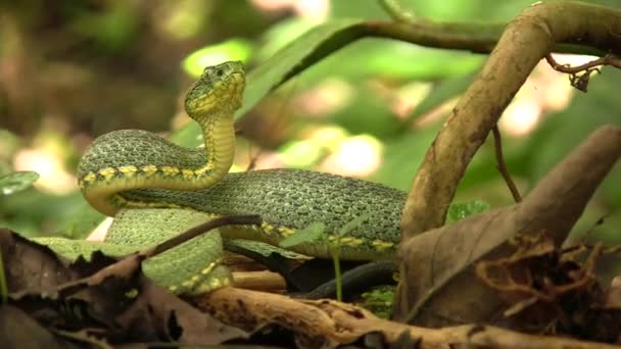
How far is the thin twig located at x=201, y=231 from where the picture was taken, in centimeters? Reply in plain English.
The distance between the lens and the thin twig located at x=201, y=231 is 79.2 centimetres.
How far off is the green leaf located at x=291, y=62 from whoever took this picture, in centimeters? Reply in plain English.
From the look of it, the green leaf located at x=291, y=62 is 108.8 centimetres from the camera.
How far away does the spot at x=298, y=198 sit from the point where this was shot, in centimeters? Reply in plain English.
The spot at x=298, y=198 sits 96.8 centimetres from the camera.
